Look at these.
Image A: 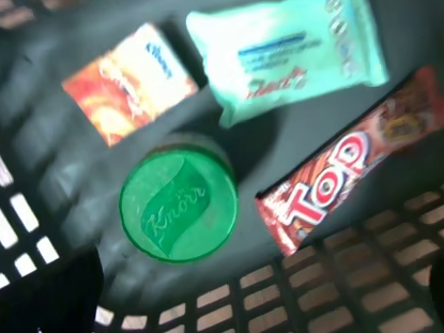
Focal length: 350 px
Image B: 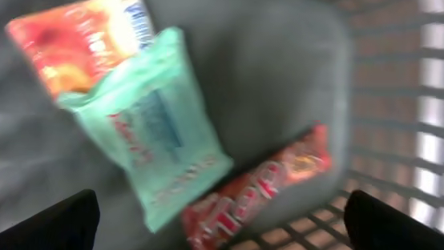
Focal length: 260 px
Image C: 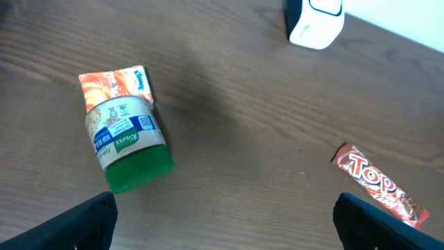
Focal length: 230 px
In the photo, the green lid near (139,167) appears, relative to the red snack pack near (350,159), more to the left.
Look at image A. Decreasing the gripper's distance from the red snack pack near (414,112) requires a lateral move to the right.
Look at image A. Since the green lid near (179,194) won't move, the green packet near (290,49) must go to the left in the image to meet it.
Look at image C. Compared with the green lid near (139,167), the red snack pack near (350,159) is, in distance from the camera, farther.
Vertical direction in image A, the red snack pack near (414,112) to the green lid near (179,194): down.
